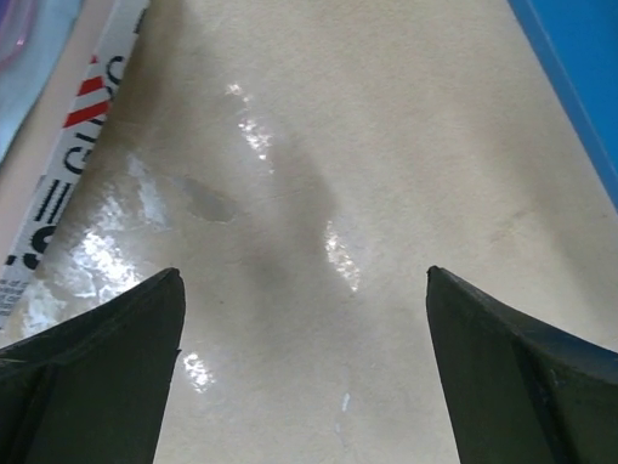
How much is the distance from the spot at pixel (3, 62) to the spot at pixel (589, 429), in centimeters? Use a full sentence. Going straight from the spot at pixel (3, 62) to the spot at pixel (589, 429) covers 18 centimeters.
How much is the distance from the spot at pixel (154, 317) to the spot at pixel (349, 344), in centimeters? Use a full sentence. Going straight from the spot at pixel (154, 317) to the spot at pixel (349, 344) covers 13 centimeters.
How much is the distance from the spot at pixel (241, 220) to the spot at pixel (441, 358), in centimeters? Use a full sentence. Going straight from the spot at pixel (241, 220) to the spot at pixel (441, 358) covers 10 centimeters.
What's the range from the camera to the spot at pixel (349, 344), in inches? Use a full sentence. In camera coordinates, the spot at pixel (349, 344) has a depth of 9 inches.
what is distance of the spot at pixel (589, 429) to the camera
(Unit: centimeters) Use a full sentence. In camera coordinates, the spot at pixel (589, 429) has a depth of 6 centimeters.
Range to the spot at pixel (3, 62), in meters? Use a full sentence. The spot at pixel (3, 62) is at a depth of 0.15 meters.
